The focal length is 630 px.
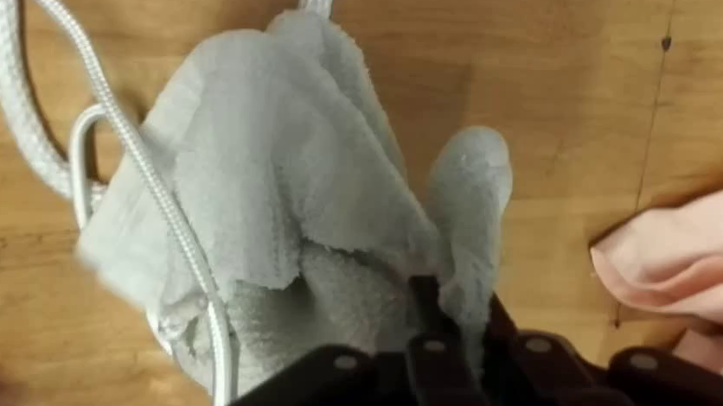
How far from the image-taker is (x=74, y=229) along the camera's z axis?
0.30 m

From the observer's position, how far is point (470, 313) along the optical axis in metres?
0.14

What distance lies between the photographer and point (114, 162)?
11.43 inches

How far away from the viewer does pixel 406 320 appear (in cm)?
15.9

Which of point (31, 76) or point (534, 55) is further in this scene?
point (534, 55)

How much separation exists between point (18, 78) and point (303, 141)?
6.53 inches

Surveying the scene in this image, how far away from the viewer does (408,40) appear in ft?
0.95

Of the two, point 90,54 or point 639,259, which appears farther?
point 639,259

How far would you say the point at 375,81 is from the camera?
294 millimetres

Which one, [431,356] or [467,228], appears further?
[467,228]

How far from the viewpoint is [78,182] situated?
28.6 centimetres

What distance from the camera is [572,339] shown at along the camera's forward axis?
35.8 centimetres

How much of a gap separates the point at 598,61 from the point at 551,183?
6.1cm

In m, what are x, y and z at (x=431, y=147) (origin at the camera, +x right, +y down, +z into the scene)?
(0.033, -0.027, 0.308)

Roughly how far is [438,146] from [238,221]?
0.497ft

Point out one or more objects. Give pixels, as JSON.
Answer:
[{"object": "thin white cord", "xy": [216, 319]}]

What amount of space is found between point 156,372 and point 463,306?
0.24 meters

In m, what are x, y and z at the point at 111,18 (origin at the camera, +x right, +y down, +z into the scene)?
(-0.107, -0.079, 0.271)
